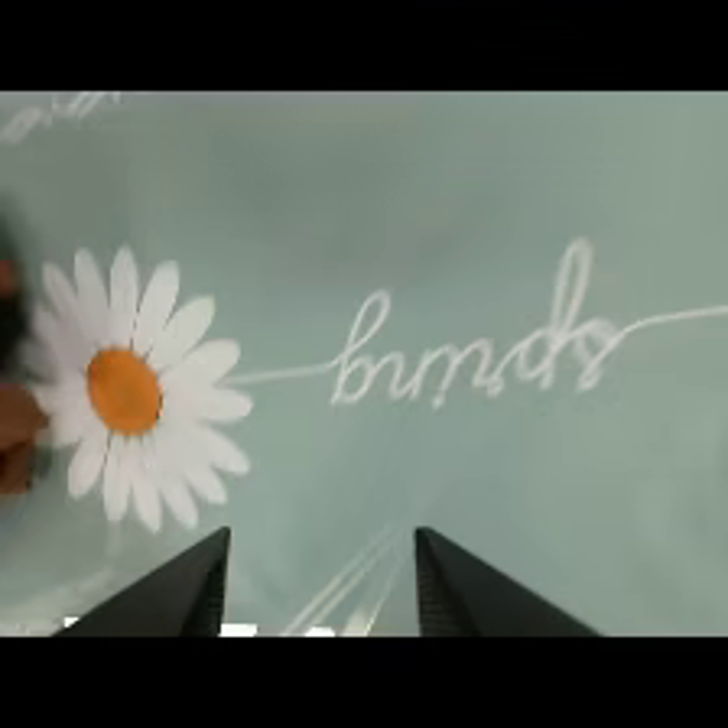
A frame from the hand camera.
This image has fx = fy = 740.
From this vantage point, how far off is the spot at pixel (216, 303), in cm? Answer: 28.8cm.
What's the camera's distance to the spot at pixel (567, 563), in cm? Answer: 25.2cm.
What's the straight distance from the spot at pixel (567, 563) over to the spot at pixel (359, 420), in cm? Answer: 8.7cm.
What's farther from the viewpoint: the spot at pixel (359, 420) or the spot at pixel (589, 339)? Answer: The spot at pixel (359, 420).
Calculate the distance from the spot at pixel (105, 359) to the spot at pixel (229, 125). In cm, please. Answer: 11.2cm.
